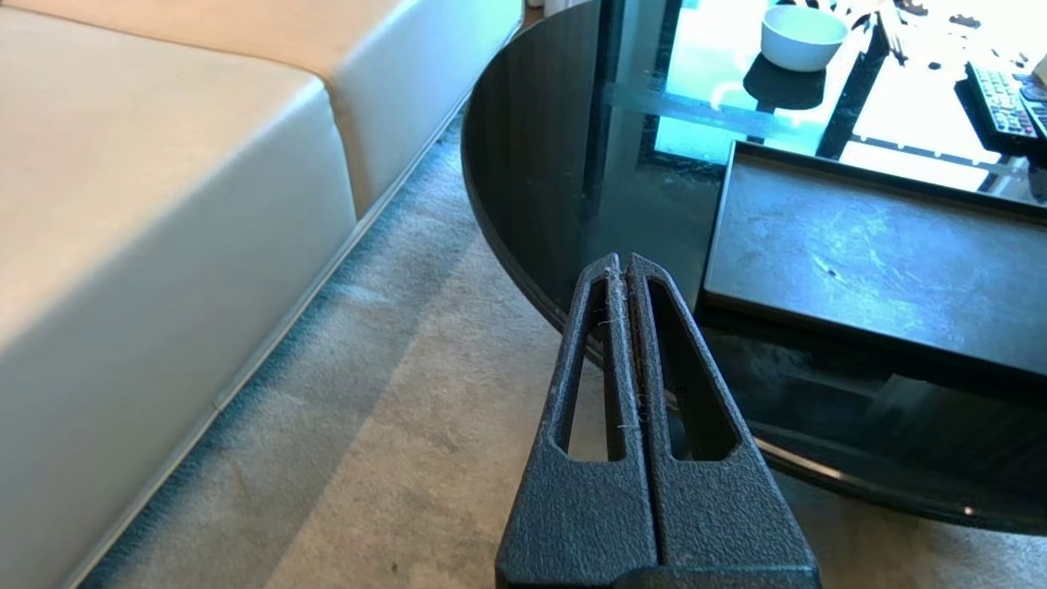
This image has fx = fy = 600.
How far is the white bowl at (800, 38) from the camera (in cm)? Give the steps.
Physical size ≈ 10.2 cm
Endpoints: (762, 29), (837, 47)
Size in the image = √((837 − 762)² + (47 − 29)²) = 77 px
Depth = focal length × physical size ÷ size in the image = 600 × 10.2 ÷ 77 = 79.5 cm
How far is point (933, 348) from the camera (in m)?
0.47
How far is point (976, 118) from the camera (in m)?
0.77
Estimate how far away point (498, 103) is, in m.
0.70
